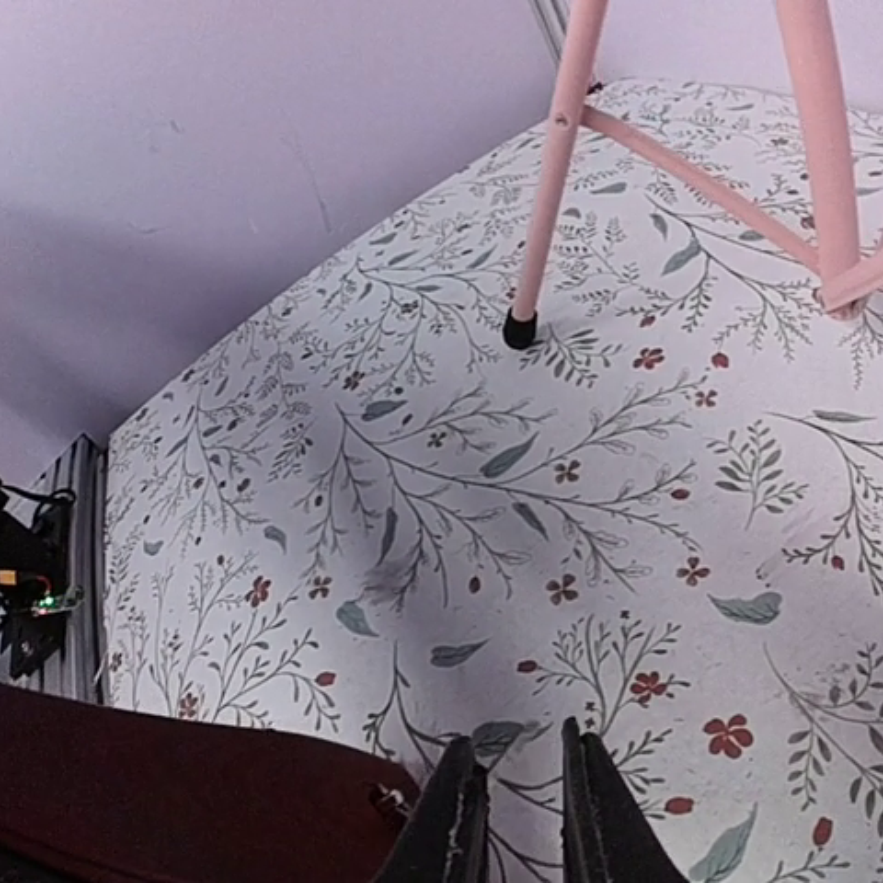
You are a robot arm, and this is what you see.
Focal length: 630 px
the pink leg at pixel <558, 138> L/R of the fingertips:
Right.
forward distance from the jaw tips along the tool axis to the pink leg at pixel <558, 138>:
21.3 centimeters.
